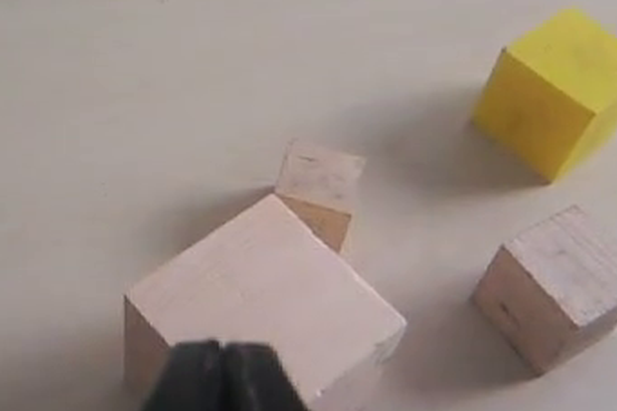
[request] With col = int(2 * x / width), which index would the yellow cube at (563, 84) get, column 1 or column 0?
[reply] column 1
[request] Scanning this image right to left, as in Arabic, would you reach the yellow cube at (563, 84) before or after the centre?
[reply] before
